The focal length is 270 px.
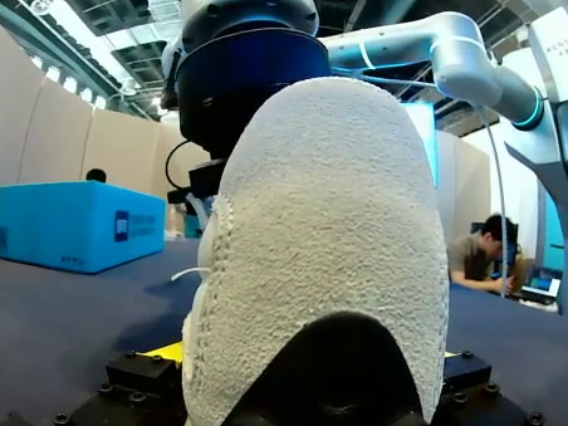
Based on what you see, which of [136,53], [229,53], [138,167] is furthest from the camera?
[136,53]

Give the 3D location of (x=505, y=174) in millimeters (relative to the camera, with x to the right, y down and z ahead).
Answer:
(2756, -577, 2460)

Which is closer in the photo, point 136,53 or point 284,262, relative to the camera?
point 284,262

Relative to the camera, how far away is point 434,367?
0.181ft

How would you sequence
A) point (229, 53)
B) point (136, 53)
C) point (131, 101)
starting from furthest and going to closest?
point (131, 101) → point (136, 53) → point (229, 53)

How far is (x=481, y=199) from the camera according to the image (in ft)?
7.65

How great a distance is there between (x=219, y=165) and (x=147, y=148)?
8.991 feet

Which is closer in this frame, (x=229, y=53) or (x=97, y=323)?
(x=229, y=53)

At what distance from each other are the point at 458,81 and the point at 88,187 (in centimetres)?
64.3

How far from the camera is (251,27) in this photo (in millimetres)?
98

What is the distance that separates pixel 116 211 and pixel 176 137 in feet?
8.29

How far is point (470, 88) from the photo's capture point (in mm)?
369

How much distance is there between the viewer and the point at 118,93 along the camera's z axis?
16.192 feet

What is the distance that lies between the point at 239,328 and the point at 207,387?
0.02 meters

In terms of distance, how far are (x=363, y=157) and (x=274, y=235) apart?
0.03 m

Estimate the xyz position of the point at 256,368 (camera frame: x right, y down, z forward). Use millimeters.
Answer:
(-7, 38, 58)

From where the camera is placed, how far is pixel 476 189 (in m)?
2.31

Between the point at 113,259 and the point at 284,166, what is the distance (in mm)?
449

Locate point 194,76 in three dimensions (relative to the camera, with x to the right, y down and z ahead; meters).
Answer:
(-0.033, -0.050, 0.083)

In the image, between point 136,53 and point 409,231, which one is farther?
point 136,53

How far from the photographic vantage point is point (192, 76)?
0.08 m

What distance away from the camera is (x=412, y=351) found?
5.6 centimetres

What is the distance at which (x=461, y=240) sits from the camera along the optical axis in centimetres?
148.1
